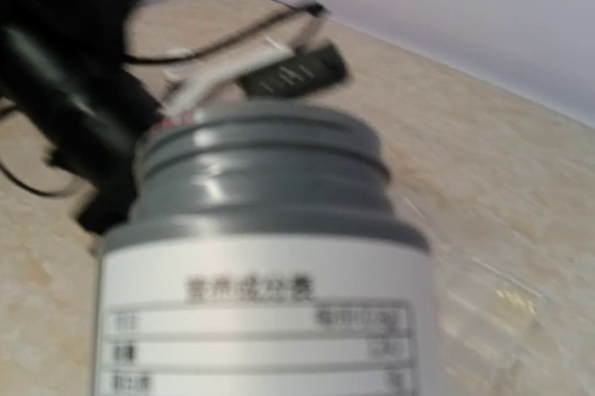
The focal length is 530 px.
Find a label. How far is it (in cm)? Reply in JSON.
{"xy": [244, 320], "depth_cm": 5.4}
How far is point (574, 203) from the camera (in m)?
0.416
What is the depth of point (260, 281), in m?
0.055
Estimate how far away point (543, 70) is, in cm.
57.2
